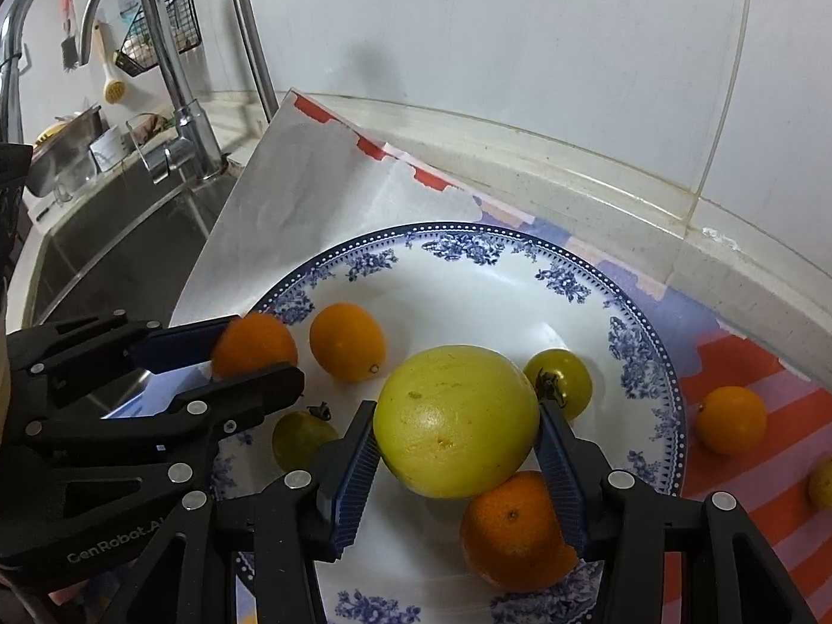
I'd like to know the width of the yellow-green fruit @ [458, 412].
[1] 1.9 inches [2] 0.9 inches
[1]
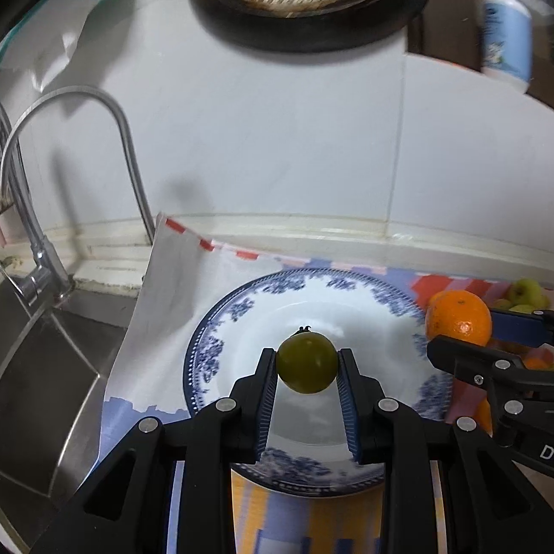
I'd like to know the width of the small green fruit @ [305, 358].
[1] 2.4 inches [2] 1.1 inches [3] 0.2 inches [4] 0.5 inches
[2]
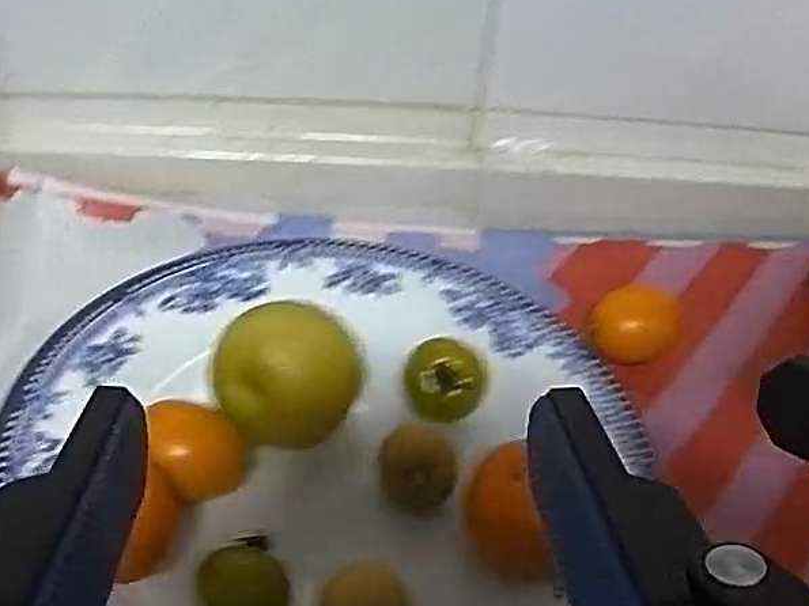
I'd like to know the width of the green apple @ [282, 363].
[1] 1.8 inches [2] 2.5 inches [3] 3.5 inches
[1]
